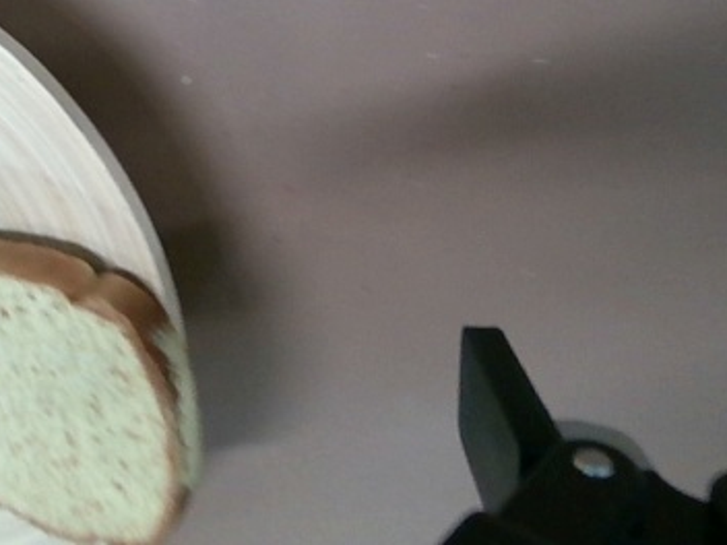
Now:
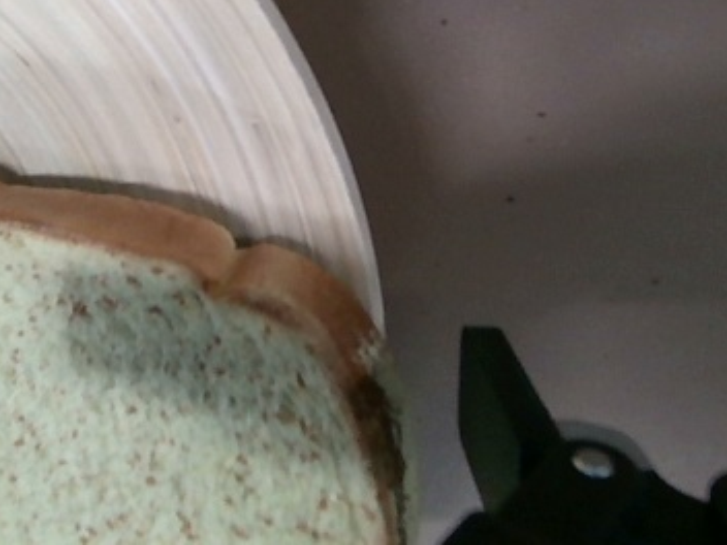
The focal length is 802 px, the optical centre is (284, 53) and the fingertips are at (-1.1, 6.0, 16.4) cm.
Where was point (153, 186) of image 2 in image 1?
[51, 237]
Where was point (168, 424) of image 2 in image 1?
[55, 378]
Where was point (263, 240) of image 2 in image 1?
[111, 270]
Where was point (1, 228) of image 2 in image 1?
out of view
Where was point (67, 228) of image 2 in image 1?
out of view
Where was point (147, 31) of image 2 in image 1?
[39, 151]
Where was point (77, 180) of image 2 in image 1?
[6, 233]
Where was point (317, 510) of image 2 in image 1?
[135, 423]
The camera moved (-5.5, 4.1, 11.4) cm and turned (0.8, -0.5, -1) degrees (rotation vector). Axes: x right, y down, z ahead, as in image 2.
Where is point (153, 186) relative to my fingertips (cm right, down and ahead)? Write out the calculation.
In image 1: (51, 237)
Lens distortion: small
Without the rotation = (51, 237) rotated by (-0.8, 0.5, 1) degrees = (55, 244)
Disparity in x = 55 − 153 = -98 px
Pixels from centre = 55 − 284 = -229 px
Depth = (focal length × move right − pixels from centre × move ahead) / disparity = (802 × (-5.5) − (-229) × 11.4) / (-98) = (-4411 − (-2610.6)) / (-98) = -1800.4 / (-98) = 18.4 cm
Right of the camera = (x − centre x) × depth / focal length = (153 − 284) × 18.4 / 802 = -3.0 cm
Down from the camera = (y − centre y) × depth / focal length = (186 − 53) × 18.4 / 802 = 3.1 cm
Offset = (right, down, depth) − fingertips = (-3.0, 3.1, 18.4) − (-1.1, 6.0, 16.4) = (-1.9, -2.9, 2.0) cm
Between the fingers? no
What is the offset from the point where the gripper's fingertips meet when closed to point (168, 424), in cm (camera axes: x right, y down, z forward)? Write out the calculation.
In image 1: (55, 378)
Lens distortion: small
Without the rotation = (55, 378) rotated by (-0.8, 0.5, 1) degrees = (56, 386)
Disparity in x = 56 − 168 = -112 px
Pixels from centre = 56 − 284 = -228 px
Depth = (focal length × move right − pixels from centre × move ahead) / disparity = (802 × (-5.5) − (-228) × 11.4) / (-112) = (-4411 − (-2599.2)) / (-112) = -1811.8 / (-112) = 16.2 cm
Right of the camera = (x − centre x) × depth / focal length = (168 − 284) × 16.2 / 802 = -2.3 cm
Down from the camera = (y − centre y) × depth / focal length = (424 − 53) × 16.2 / 802 = 7.5 cm
Offset = (right, down, depth) − fingertips = (-2.3, 7.5, 16.2) − (-1.1, 6.0, 16.4) = (-1.2, 1.5, -0.2) cm
Between the fingers? maybe
